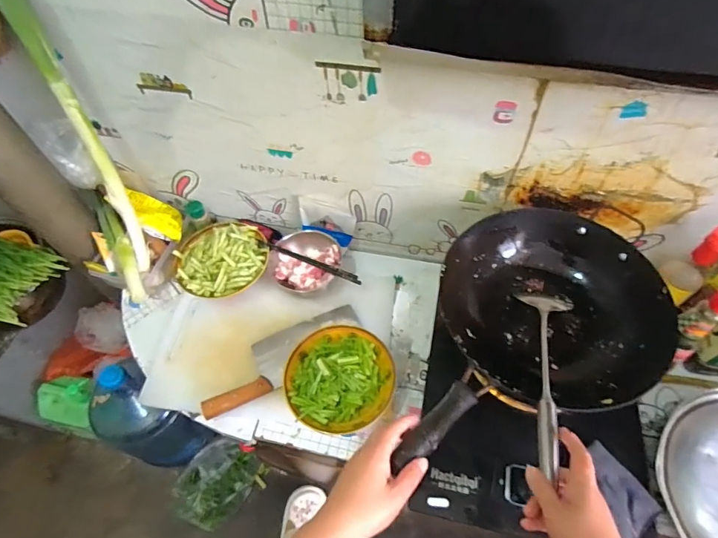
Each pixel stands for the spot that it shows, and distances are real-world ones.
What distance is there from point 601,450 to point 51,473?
1.576 metres

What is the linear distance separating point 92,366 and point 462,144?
1.377m

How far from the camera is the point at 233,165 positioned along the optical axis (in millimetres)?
843

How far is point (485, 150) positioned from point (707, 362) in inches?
20.96

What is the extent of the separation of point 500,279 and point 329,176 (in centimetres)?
36.5

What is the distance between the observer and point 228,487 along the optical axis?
1.239m

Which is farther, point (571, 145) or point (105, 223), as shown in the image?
point (105, 223)

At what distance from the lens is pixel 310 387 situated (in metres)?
0.686

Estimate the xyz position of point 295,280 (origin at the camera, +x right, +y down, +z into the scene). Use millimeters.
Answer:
(-128, 22, 836)

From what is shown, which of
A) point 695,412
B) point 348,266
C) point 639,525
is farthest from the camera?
point 348,266

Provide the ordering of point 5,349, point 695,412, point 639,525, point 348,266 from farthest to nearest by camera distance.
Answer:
point 5,349, point 348,266, point 695,412, point 639,525

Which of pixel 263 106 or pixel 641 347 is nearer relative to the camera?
pixel 641 347

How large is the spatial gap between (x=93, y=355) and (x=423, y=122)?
134.4cm

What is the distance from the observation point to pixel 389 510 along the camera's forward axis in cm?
38.4

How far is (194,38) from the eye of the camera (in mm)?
629

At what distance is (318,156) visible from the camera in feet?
2.488

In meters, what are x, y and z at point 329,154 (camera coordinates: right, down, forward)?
(-0.054, -0.206, 0.750)

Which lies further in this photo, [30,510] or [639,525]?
[30,510]

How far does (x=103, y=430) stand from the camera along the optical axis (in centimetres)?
108.6

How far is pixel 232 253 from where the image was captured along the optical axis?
83.2 cm

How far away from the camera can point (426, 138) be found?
0.677 metres

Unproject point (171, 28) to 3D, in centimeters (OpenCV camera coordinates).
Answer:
(-28.3, -36.2, 63.0)

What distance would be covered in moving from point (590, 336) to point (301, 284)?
51.9cm
